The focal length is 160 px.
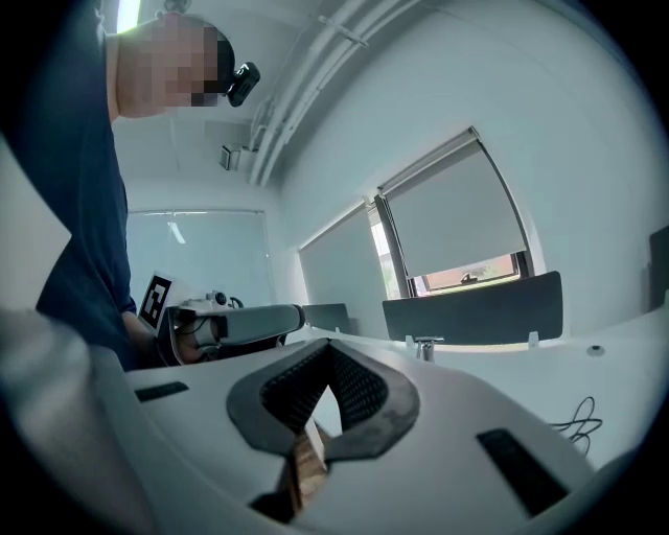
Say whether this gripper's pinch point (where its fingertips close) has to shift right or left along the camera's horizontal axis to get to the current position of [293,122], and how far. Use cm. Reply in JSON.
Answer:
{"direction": "left", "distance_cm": 40.8}

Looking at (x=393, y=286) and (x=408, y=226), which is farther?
(x=393, y=286)

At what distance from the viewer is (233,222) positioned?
187.3 cm

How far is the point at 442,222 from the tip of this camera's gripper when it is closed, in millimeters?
999

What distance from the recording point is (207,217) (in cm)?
168.3

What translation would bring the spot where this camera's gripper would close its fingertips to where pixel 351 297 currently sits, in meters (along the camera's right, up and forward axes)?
(0.179, -0.249, 1.290)

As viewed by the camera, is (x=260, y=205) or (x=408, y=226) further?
(x=260, y=205)

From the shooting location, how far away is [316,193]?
5.055 feet

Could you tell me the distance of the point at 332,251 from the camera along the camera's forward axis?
1583 millimetres

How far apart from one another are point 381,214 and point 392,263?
1.262 feet

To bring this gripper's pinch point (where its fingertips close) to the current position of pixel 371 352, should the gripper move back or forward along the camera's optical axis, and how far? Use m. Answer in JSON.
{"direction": "back", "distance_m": 0.022}

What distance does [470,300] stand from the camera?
50.4cm

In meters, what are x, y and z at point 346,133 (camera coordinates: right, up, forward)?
(0.119, 1.129, 1.127)

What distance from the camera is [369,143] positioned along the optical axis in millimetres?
957

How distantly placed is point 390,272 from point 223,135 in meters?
3.066

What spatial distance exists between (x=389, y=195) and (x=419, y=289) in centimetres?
83.9

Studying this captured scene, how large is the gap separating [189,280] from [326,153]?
6.637 ft

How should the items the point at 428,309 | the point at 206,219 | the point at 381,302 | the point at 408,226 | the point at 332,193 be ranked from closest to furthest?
the point at 428,309 → the point at 408,226 → the point at 381,302 → the point at 332,193 → the point at 206,219

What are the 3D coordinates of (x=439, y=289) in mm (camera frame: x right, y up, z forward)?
(879, -215, 1142)

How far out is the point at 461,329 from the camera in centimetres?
53.2

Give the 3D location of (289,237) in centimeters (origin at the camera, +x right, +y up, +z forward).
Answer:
(-61.3, 36.8, 214.9)

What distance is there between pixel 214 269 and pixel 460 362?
7.417 ft

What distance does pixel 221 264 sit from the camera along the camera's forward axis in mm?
1676

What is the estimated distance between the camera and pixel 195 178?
5.412ft

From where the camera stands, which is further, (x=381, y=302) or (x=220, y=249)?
(x=220, y=249)

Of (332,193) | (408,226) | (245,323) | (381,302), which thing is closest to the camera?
(245,323)
